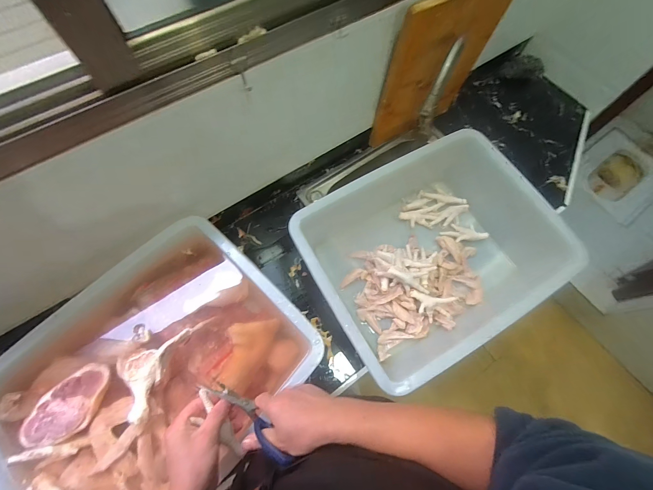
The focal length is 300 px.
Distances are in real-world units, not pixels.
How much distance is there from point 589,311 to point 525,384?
424mm

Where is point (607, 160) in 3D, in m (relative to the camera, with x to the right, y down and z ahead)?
(1.618, -0.484, 1.736)

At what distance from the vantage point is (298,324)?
0.54 meters

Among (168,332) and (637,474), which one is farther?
(168,332)

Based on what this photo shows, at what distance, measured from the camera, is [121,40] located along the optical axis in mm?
323

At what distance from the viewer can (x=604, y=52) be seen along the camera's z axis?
81.7cm

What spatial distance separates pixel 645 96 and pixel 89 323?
94.88 inches

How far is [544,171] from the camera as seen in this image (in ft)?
2.73

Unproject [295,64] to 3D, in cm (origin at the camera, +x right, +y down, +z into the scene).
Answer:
(-4.9, -28.3, 47.4)

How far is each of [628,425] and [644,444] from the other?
78mm

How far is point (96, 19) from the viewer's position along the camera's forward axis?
30.4 cm

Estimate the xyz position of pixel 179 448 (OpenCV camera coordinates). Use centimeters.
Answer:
(-18.5, 25.6, 37.9)

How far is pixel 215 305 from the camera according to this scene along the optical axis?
0.60 meters

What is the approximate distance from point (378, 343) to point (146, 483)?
46.4cm

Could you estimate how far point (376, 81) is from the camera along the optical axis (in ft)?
2.08

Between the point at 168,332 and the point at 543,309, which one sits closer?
the point at 168,332

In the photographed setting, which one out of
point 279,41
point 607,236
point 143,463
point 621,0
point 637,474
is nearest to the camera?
point 637,474

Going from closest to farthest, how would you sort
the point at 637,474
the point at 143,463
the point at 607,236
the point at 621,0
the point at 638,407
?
the point at 637,474
the point at 143,463
the point at 621,0
the point at 638,407
the point at 607,236

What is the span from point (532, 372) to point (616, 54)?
1187mm

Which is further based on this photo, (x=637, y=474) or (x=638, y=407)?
(x=638, y=407)

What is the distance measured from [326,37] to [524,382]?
58.89 inches

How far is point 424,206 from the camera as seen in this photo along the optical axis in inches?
29.74

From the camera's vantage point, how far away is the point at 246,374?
54.4cm
